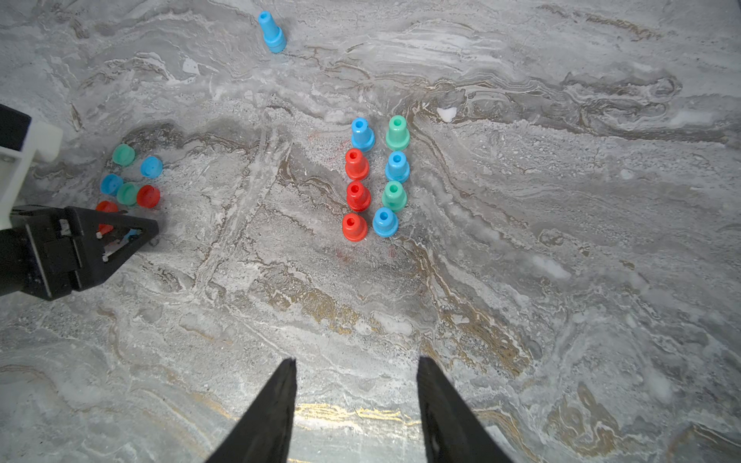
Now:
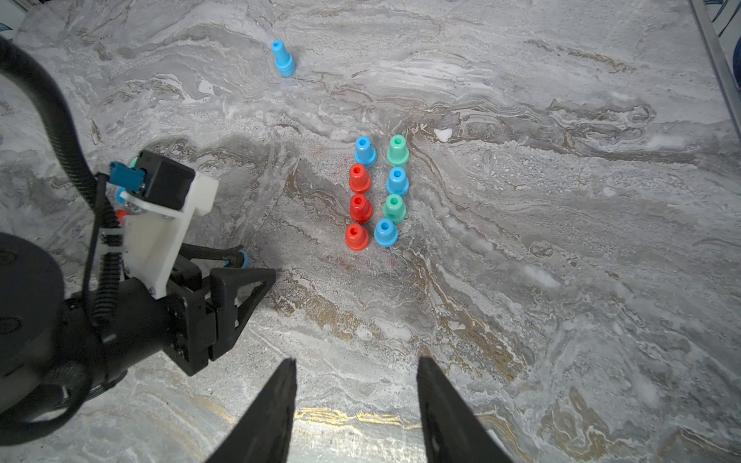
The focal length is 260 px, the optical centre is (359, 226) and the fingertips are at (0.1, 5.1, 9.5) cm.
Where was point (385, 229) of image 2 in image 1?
[384, 219]
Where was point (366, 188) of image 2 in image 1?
[364, 174]
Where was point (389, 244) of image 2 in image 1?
[388, 234]
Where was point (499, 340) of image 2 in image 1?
[504, 333]
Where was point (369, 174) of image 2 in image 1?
[367, 159]
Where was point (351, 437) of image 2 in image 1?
[351, 433]
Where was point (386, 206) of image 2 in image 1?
[385, 194]
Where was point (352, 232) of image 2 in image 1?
[349, 223]
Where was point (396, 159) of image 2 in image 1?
[396, 142]
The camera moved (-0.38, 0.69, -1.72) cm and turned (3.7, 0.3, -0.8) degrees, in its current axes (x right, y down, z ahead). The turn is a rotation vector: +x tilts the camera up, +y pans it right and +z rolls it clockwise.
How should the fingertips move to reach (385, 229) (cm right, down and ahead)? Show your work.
Same point in image 1: (384, 219)
Lens distortion: small
Corrected for the turn = (384, 219) rotated by (-3.7, -0.3, 0.8) degrees = (383, 236)
Shift in y = 236 - 229 = 7 px, too small to triangulate
Depth ~ 26.6 cm
Right of the camera = (x - centre x) * depth / focal length = (385 - 359) * 26.6 / 260 = 2.7 cm
Down from the camera = (y - centre y) * depth / focal length = (229 - 226) * 26.6 / 260 = 0.3 cm
From the fingertips = (right, down, depth) - fingertips = (2.7, 0.3, 26.6) - (0.1, 5.1, 9.5) = (2.6, -4.8, 17.1) cm
Is that point where the fingertips would close? no
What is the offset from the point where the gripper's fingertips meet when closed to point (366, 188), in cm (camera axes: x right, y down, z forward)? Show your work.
Same point in image 1: (364, 174)
Lens distortion: small
Corrected for the turn = (364, 174) rotated by (-3.7, -0.3, 0.8) degrees = (363, 191)
Shift in x = 363 - 366 = -3 px, too small to triangulate
Depth ~ 29.8 cm
Right of the camera ~ 0.8 cm
Down from the camera ~ -4.1 cm
From the fingertips = (right, down, depth) - fingertips = (0.8, -4.1, 29.8) - (0.1, 5.1, 9.5) = (0.7, -9.2, 20.3) cm
Is that point where the fingertips would close? no
